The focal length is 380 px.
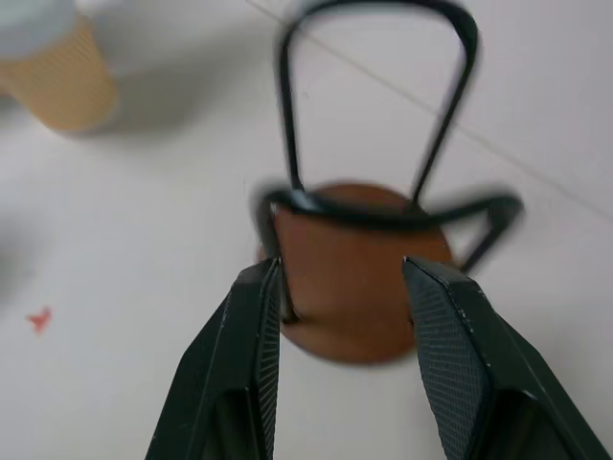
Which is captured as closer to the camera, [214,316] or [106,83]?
[214,316]

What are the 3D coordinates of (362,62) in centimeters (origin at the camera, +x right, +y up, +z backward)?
(4.6, 12.7, -28.7)

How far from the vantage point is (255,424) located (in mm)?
62

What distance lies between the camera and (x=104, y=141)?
0.857 ft

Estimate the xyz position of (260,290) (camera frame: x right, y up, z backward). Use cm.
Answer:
(-0.8, -1.2, -7.6)

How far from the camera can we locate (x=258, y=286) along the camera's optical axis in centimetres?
7.8

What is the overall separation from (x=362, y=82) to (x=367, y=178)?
8.7 centimetres

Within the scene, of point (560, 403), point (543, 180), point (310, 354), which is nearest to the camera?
point (560, 403)

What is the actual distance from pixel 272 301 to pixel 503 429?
0.046m

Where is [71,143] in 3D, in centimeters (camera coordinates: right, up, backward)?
(-16.0, 6.0, -26.1)

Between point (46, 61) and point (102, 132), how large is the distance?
6.1 centimetres

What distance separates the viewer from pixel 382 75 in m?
0.281

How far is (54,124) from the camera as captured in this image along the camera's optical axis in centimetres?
25.2

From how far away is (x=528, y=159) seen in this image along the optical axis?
0.245 m

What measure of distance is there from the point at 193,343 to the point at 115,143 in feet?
0.770

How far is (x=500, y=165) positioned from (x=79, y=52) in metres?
0.266

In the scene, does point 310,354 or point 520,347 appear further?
point 310,354

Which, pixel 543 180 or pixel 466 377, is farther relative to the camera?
pixel 543 180

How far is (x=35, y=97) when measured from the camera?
0.228m

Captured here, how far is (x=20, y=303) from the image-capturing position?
8.19 inches

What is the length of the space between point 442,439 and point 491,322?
28 mm

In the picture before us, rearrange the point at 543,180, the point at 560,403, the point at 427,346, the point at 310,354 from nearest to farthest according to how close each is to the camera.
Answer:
1. the point at 560,403
2. the point at 427,346
3. the point at 310,354
4. the point at 543,180

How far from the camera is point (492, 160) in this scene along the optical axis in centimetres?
24.3
